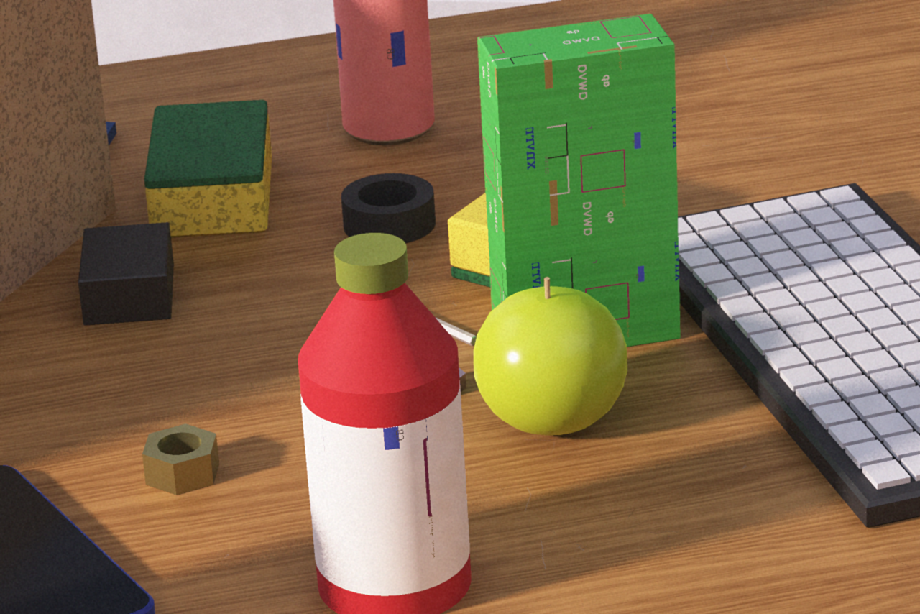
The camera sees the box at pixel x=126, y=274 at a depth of 1.55 meters.
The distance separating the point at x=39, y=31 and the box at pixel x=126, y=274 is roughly 0.14 meters.
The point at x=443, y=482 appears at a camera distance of 1.28 meters.
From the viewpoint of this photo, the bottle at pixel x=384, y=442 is 1.26 meters away.
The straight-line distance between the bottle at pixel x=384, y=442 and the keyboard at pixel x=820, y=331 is 0.30 meters.
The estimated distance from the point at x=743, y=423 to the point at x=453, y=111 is 0.40 meters.
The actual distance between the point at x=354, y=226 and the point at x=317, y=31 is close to 1.29 meters.
